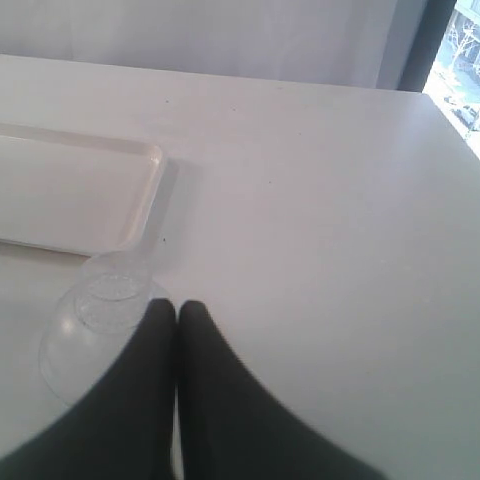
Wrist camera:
**How far is the tray at x=11, y=184 displaced sideways from the gripper fingers?**
5.8 inches left

**Along the approach vector, what's the offset from the TCP to the tray at x=11, y=184?**
13.6 inches

